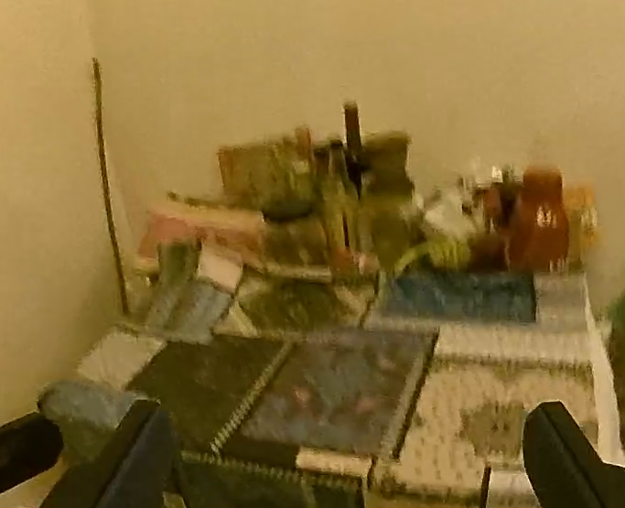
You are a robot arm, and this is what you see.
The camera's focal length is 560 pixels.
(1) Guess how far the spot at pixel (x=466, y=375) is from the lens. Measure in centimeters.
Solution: 68.9
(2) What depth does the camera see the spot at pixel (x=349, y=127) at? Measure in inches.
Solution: 40.7
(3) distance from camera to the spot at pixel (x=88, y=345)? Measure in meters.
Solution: 1.404
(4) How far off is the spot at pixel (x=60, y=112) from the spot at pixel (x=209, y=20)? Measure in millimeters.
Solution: 437
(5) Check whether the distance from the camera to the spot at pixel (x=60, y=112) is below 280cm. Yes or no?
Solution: Yes
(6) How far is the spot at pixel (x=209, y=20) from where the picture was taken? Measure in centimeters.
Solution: 120.2
